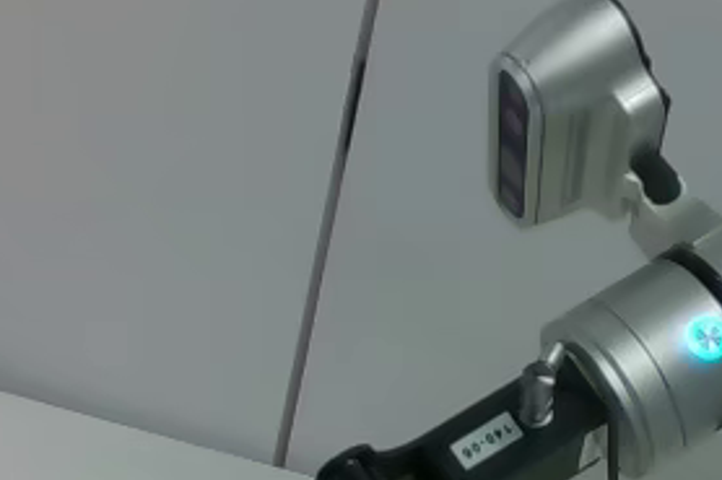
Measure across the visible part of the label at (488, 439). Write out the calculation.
Physical span: about 2.1 cm
Edge pixels: (458, 456), (515, 425)
Span in the image = sqrt((515 - 458)^2 + (456 - 425)^2) = 65 px
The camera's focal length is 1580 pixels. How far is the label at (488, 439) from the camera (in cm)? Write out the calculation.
Depth = focal length * physical span / span in the image = 1580 * 2.1 / 65 = 51.0 cm
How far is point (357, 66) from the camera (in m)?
0.746
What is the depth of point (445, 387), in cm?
77.1
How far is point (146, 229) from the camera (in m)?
0.786
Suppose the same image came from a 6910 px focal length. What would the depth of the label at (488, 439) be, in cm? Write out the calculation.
Depth = focal length * physical span / span in the image = 6910 * 2.1 / 65 = 223.2 cm
